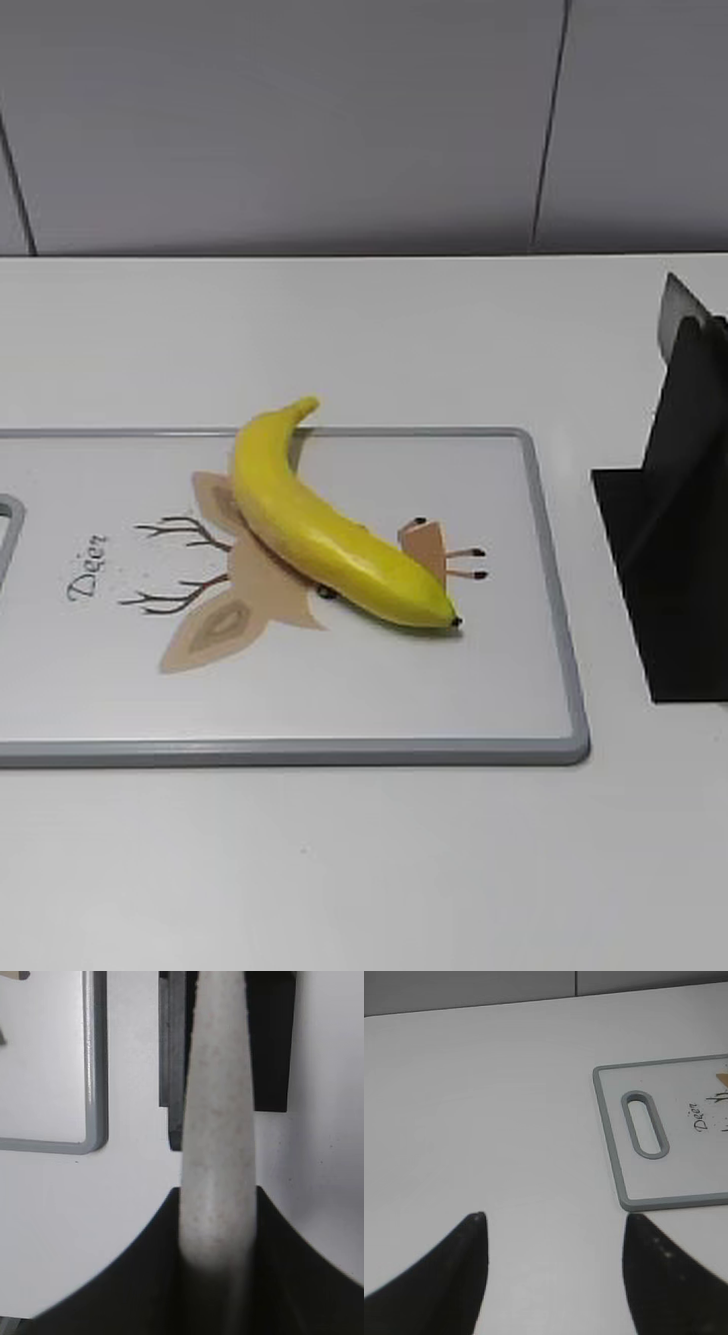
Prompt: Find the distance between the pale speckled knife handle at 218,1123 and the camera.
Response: 7.9cm

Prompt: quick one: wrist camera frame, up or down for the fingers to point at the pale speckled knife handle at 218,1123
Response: up

